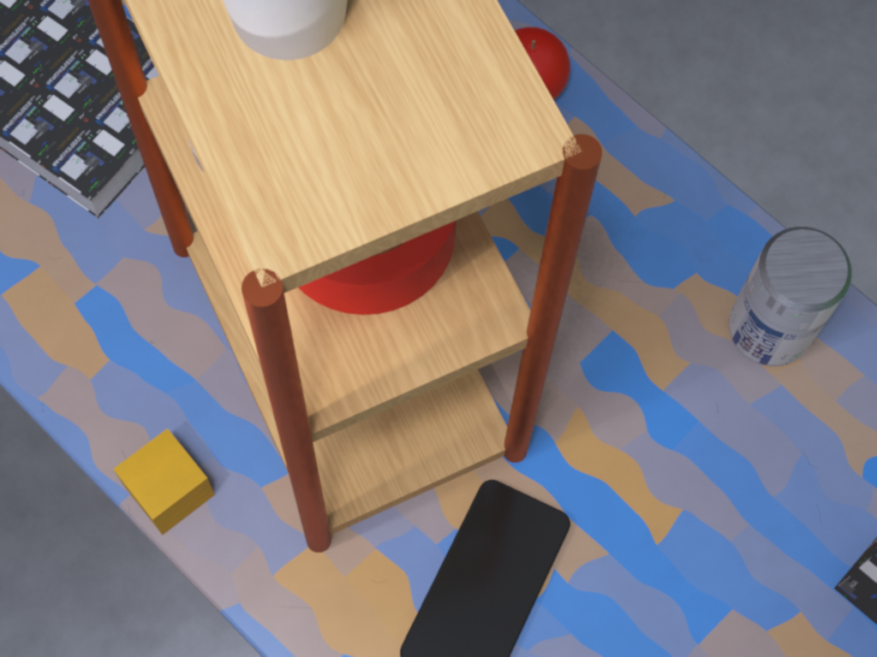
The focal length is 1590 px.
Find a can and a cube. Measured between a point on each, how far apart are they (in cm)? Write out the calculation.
Can: at (789, 295), depth: about 111.7 cm
Cube: at (164, 482), depth: about 113.7 cm
Gap in the image plane: about 46.1 cm
Depth gap = 113.7 - 111.7 = 2.0 cm
Distance = sqrt(gap in the image plane^2 + depth gap^2) = sqrt(46.1^2 + 2.0^2) = 46.1 cm
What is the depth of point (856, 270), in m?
2.248
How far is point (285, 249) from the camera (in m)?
0.718
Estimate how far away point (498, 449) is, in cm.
118.2
